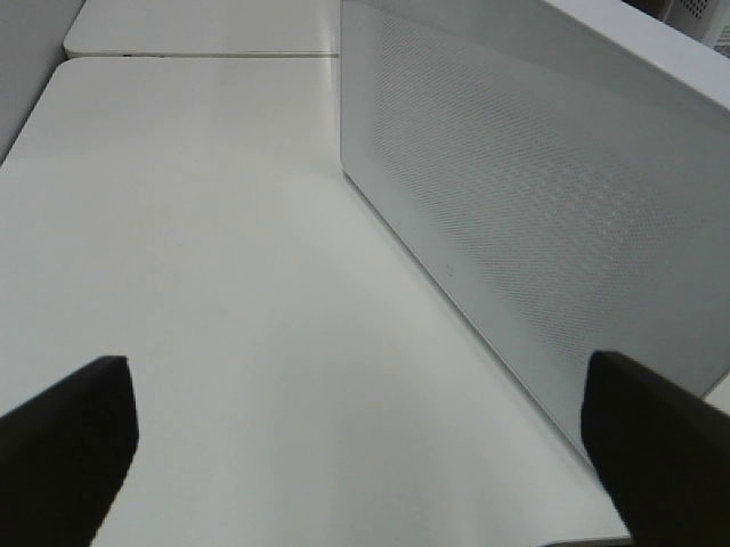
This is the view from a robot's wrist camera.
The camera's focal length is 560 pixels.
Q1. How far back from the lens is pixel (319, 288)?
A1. 45.4 centimetres

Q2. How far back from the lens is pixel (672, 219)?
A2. 23.6 centimetres

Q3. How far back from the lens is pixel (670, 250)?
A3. 24.3 centimetres

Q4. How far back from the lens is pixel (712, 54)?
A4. 22.3 centimetres

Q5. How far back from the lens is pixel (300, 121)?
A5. 60.3 centimetres

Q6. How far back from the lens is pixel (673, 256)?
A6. 24.3 centimetres

